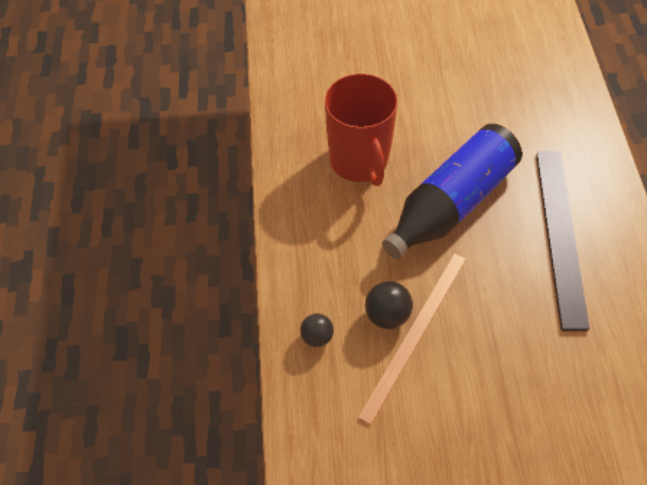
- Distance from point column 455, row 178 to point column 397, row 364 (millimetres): 242
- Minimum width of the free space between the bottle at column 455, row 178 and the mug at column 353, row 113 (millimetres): 36
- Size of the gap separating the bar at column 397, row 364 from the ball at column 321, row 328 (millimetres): 73
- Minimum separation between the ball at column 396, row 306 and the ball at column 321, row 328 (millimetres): 41
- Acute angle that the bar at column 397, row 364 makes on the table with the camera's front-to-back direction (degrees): 33
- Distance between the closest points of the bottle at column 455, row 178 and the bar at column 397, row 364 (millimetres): 26
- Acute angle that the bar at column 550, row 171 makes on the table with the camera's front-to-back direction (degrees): 4
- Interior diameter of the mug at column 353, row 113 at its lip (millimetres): 87
